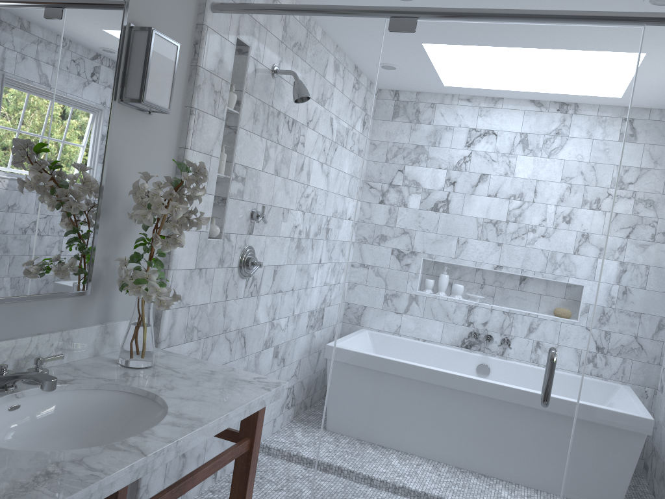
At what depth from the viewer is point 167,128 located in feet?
7.20

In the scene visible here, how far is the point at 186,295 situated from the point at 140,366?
10.1 feet

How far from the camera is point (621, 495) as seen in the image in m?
4.50

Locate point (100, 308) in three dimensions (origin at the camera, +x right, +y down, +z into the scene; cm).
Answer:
(-81, 21, 201)

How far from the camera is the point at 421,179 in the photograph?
6.65 m

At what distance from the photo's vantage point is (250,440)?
75.9 inches

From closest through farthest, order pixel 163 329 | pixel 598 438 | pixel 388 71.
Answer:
pixel 163 329 → pixel 598 438 → pixel 388 71

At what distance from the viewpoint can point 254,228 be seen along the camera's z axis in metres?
5.45

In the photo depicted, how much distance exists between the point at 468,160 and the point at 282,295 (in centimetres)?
275

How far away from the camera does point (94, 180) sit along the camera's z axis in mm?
1846

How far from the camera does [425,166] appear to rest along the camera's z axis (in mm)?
6704

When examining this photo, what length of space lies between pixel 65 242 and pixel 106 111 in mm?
436

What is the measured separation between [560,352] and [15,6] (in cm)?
530

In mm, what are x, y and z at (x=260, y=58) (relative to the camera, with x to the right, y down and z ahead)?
(-765, -2039, 6141)

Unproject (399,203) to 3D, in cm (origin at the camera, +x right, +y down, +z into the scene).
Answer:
(76, -52, 659)

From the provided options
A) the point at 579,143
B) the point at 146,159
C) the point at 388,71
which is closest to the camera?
the point at 146,159

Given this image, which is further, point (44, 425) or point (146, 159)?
point (146, 159)

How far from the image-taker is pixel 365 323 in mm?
6112

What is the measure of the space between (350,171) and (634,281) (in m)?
3.17

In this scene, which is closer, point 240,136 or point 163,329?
point 163,329

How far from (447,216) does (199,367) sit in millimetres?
4717

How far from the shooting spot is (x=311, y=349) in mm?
5658

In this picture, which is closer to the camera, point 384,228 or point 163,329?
point 163,329
